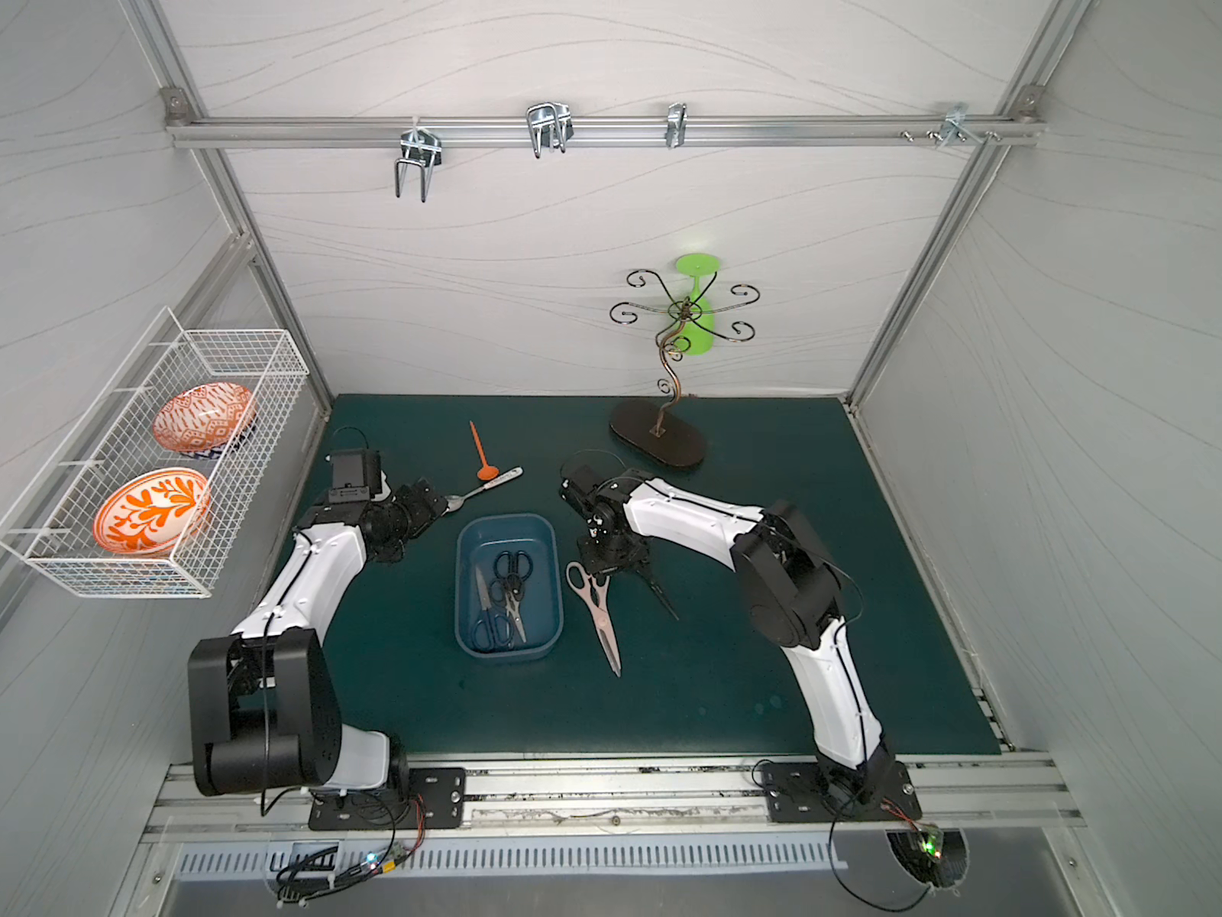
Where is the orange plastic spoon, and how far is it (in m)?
(489, 471), 1.100 m
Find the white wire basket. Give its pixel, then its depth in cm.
(151, 497), 64.7 cm
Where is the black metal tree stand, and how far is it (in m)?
(658, 432), 1.150 m
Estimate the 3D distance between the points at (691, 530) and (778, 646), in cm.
14.8
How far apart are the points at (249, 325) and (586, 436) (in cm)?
65.3
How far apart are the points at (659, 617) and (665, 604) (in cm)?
2.5
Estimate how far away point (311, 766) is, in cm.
43.1
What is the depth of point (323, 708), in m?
0.45
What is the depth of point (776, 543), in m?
0.62
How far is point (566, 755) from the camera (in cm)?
80.0
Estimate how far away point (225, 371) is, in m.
0.82
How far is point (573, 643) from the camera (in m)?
0.89
